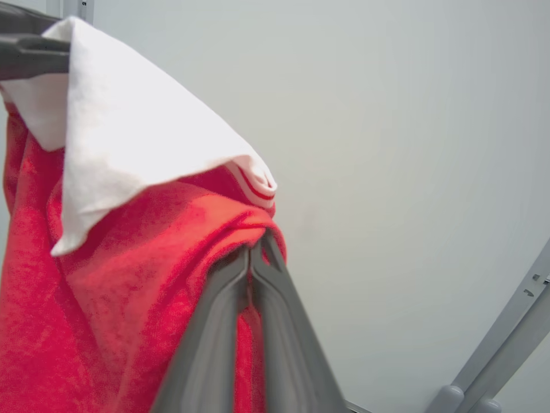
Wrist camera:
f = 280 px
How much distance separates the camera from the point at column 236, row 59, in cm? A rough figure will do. ~51 cm
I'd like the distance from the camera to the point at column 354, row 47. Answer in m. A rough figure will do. ~0.46 m
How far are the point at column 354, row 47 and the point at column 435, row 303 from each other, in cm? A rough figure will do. ~46 cm
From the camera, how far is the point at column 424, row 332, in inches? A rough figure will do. ~22 in
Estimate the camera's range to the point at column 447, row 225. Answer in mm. ~502 mm
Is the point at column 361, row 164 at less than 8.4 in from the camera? Nope
